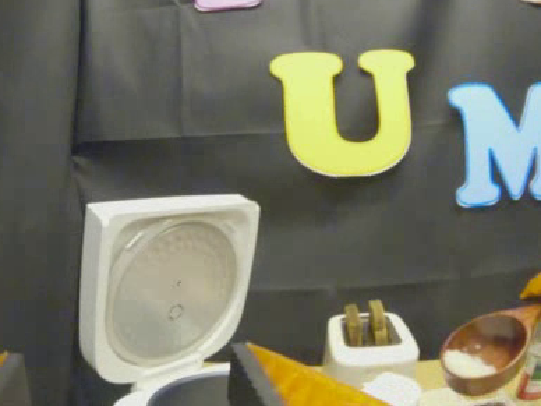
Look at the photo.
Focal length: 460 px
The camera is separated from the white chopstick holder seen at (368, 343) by 70 cm.
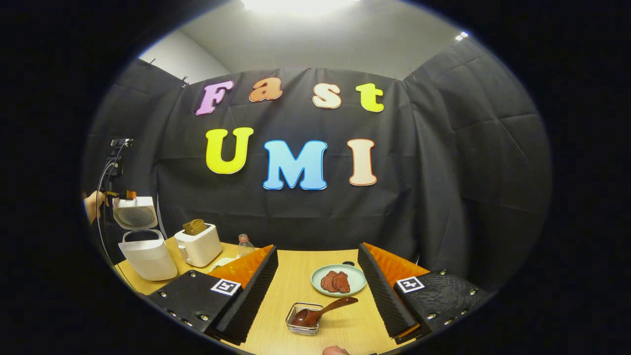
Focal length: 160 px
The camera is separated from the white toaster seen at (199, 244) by 44 cm.
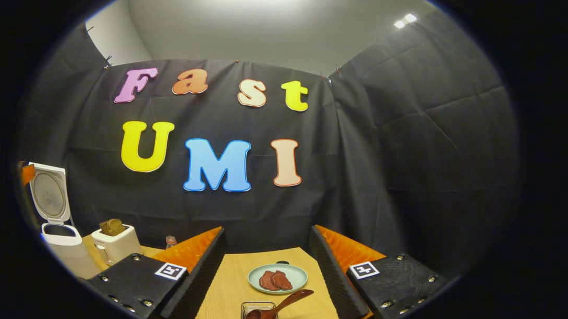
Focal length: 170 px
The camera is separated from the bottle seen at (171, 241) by 33 cm.
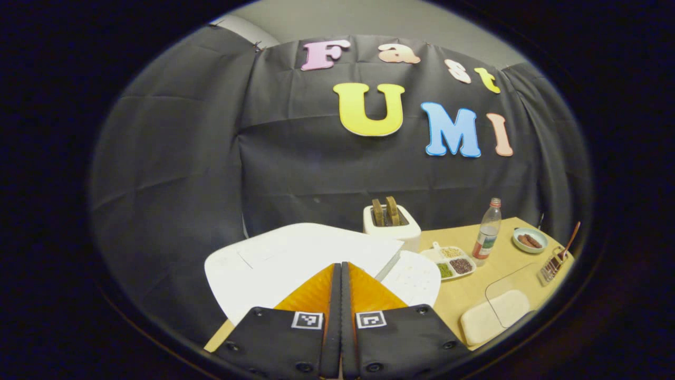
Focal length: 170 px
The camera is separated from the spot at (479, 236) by 36 cm.
